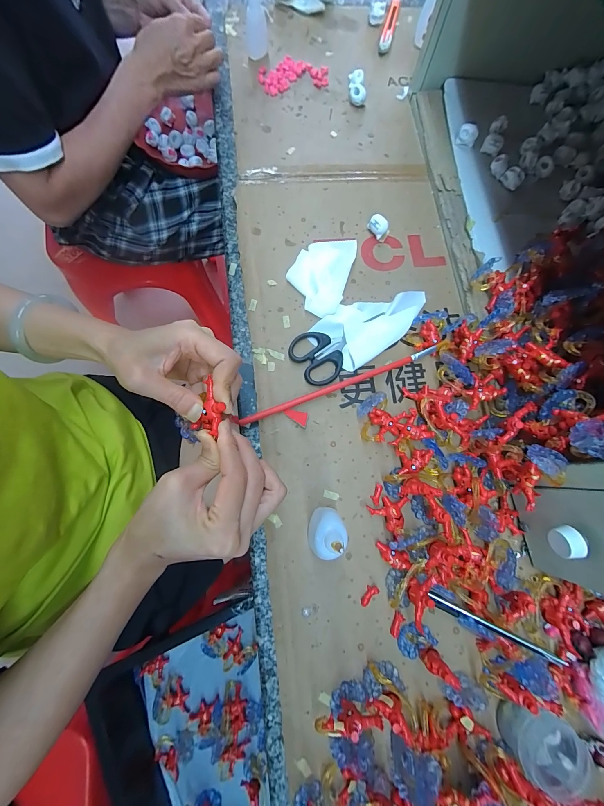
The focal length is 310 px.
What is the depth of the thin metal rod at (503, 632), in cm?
28.7
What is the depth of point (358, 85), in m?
0.440
